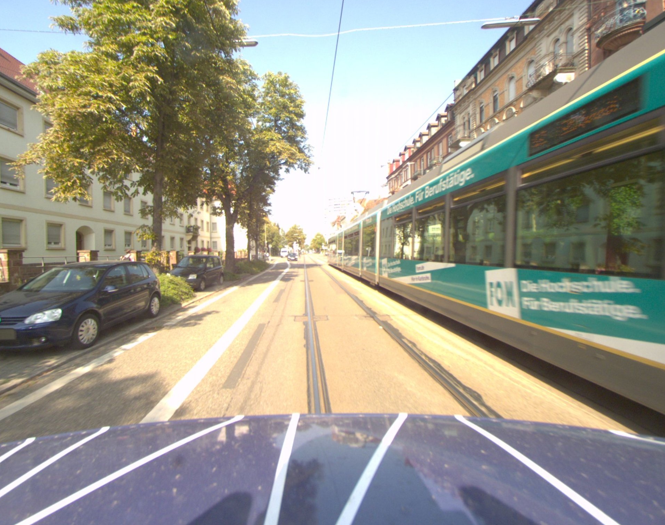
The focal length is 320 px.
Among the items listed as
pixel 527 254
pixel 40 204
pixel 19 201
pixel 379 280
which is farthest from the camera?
pixel 40 204

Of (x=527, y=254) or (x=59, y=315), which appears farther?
(x=527, y=254)

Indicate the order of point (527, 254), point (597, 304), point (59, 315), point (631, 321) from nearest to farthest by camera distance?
point (631, 321) → point (597, 304) → point (59, 315) → point (527, 254)

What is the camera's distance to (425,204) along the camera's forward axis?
7.00m

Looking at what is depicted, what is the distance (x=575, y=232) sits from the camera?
328 cm

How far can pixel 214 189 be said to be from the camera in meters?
17.3

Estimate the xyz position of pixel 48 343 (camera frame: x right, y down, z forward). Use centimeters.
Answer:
(-436, 125, 439)

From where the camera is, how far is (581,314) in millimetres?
3210

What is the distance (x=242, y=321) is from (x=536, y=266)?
606 cm

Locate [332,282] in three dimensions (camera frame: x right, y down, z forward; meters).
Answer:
(-0.11, 0.99, 16.27)

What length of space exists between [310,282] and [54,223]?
15707 mm

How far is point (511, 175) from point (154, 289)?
7836 mm

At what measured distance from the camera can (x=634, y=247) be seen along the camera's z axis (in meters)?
5.38

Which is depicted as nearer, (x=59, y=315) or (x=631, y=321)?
(x=631, y=321)

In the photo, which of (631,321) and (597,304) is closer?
(631,321)

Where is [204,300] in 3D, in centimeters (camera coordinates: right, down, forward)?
(-483, 143, 1132)

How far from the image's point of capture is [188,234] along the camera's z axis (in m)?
37.9

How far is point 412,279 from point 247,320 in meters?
4.13

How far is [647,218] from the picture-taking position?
204 inches

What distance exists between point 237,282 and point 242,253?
29760mm

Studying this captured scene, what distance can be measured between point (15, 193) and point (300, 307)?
16820 millimetres

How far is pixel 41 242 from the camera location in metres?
16.0

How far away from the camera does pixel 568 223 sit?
11.0 feet
